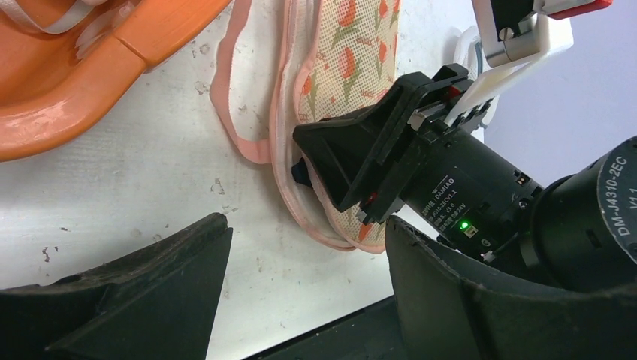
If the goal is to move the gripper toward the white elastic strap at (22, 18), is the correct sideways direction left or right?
left
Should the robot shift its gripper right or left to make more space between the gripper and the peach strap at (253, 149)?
right
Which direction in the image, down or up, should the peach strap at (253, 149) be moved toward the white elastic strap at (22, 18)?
up
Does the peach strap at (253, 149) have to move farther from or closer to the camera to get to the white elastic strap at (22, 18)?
closer
